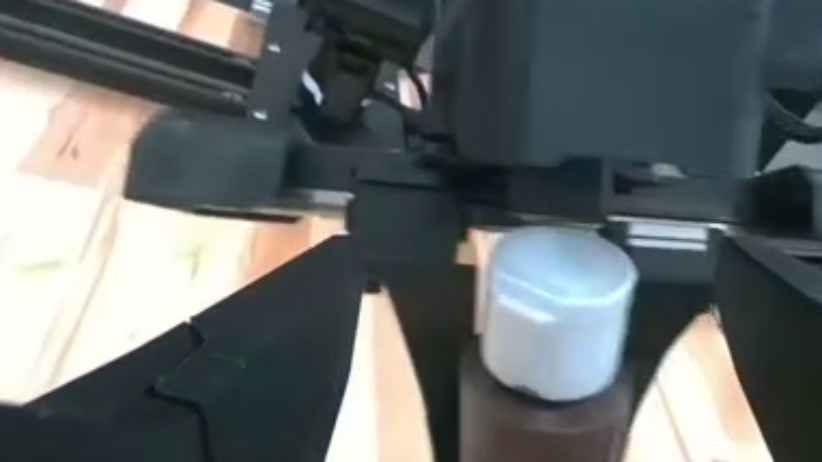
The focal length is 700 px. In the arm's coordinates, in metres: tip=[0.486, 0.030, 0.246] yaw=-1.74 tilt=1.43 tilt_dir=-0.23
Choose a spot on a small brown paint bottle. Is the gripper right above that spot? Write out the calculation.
Small brown paint bottle: pixel (539, 415)
Where the gripper would land: (521, 318)
Error right in the image ≈ 0.011 m
Error up in the image ≈ -0.004 m
Image right, in the arm's axes = (cos(yaw), sin(yaw)) = (cos(-1.74), sin(-1.74)) = (-0.168, -0.986)
Image up, in the arm's axes = (-sin(yaw), cos(yaw)) = (0.986, -0.168)
Move = error right × image right + error up × image up = 0.011 × (-0.168, -0.986) + (-0.004) × (0.986, -0.168) = (-0.006, -0.010) m
Target = tip + move = (0.486, 0.030) + (-0.006, -0.010) = (0.480, 0.020) m
Distance to move = √((-0.006)² + (-0.010)²) = 0.012 m
Lined up (within 0.02 m)? 0.012 < 0.02, so yes
